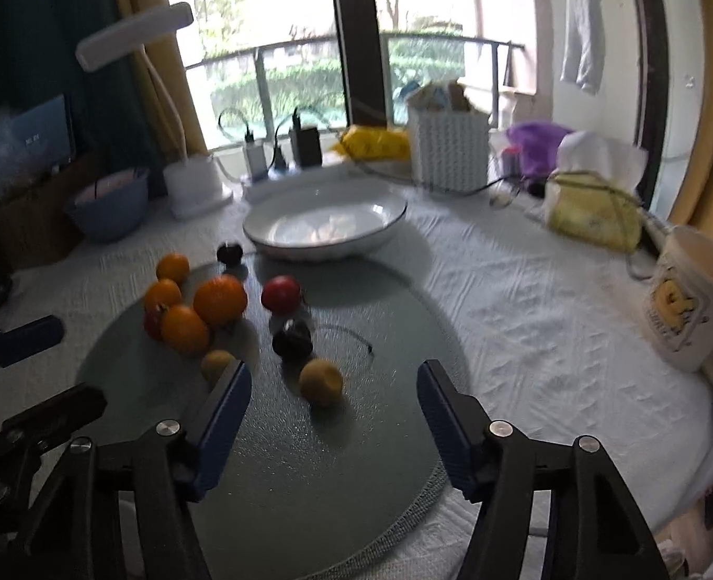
Of the two, the spot at (568, 254) and the spot at (174, 121), which one is farther back?
the spot at (174, 121)
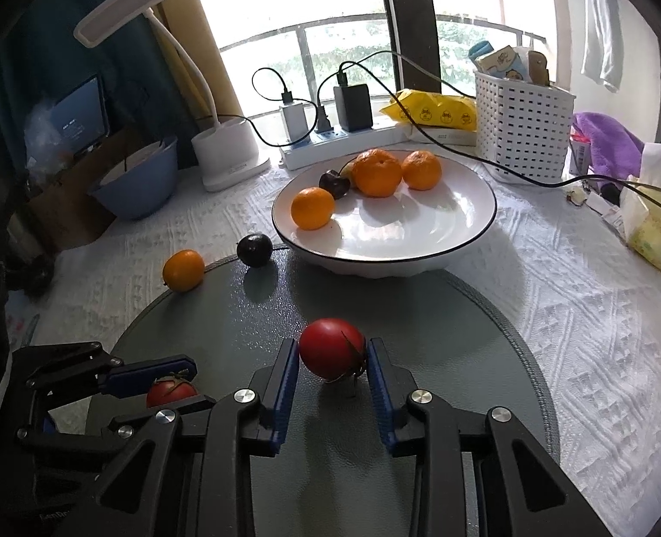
Of the two, the spot at (505, 87) and the spot at (261, 378), which one is farther back?
the spot at (505, 87)
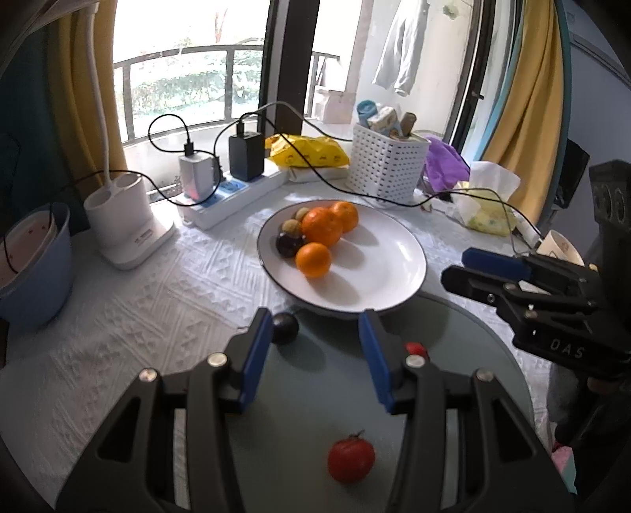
Of the two, the spot at (380, 92) and the spot at (511, 163), which one is farther back?
the spot at (380, 92)
